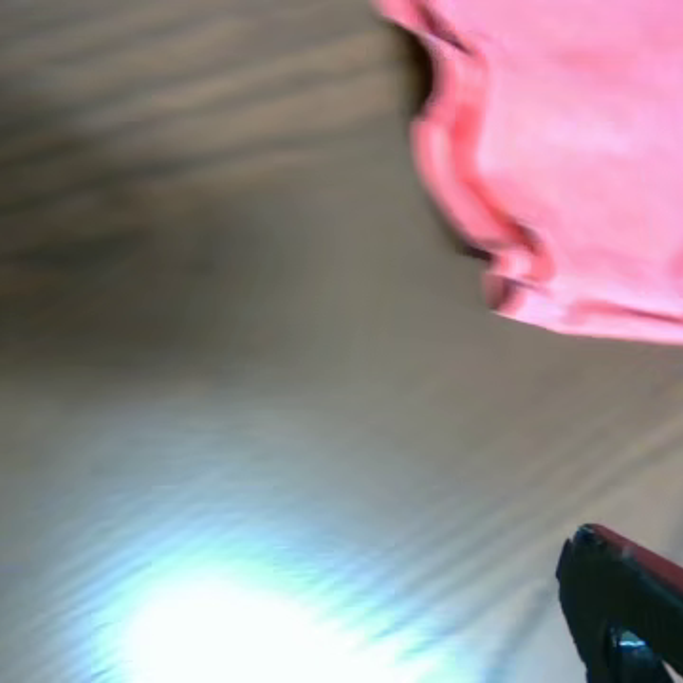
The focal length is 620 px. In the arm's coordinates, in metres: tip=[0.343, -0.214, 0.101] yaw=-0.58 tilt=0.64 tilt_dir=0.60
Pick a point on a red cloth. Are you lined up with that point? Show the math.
Red cloth: at (646, 131)
Going straight down, the gripper lands at: (181, 485)
Offset right in the picture ≈ 0.192 m
Offset up in the picture ≈ 0.145 m
Picture right, in the arm's axes = (cos(yaw), sin(yaw)) = (cos(-0.58), sin(-0.58)) = (0.836, -0.548)
Picture up, in the arm's axes = (-sin(yaw), cos(yaw)) = (0.548, 0.836)
Move = offset right · picture right + offset up · picture up = 0.192 · (0.836, -0.548) + 0.145 · (0.548, 0.836) = (0.240, 0.016) m
New position = tip + move = (0.343, -0.214) + (0.240, 0.016) = (0.583, -0.198) m
Length of the move = √(0.240² + 0.016²) = 0.241 m
Lined up (within 0.02 m)? 0.241 ≥ 0.02, so no
